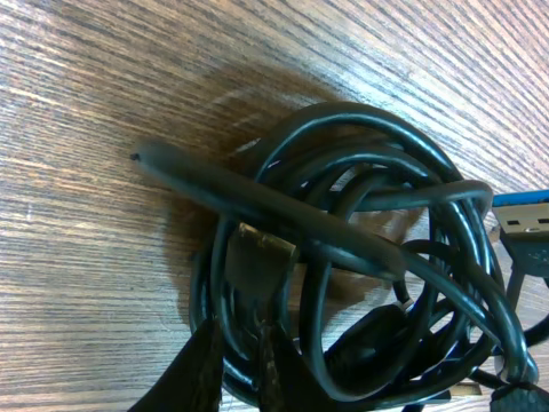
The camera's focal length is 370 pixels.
<question>Measured from the camera, is the spot at pixel x=277, y=359 farther than the spot at pixel x=366, y=283? Answer yes or no.</question>
<answer>no</answer>
<question>I'd like the distance from the camera to the spot at pixel x=36, y=223. I need it in centimetres. Round it.</question>
<answer>9 cm</answer>
<question>Between the spot at pixel x=36, y=223 and the spot at pixel x=366, y=283, what's the distance (centimetres)? Round it.</question>
<answer>13 cm</answer>
<question>How far back from the lens is the spot at pixel x=435, y=284 (centimetres)? Round it.</question>
<answer>11 cm</answer>
<question>Please compare the spot at pixel x=100, y=216 and the spot at pixel x=387, y=378 and say which is nearer to the camera.</question>
<answer>the spot at pixel x=100, y=216</answer>
<question>How far is the spot at pixel x=63, y=55 from where the picture was taken (centimetres)? Round it.</question>
<answer>7 cm</answer>
<question>Report the point-to-point distance between the spot at pixel x=387, y=378 and the spot at pixel x=435, y=284. I need it in centimetres. Round it.</question>
<answer>4 cm</answer>
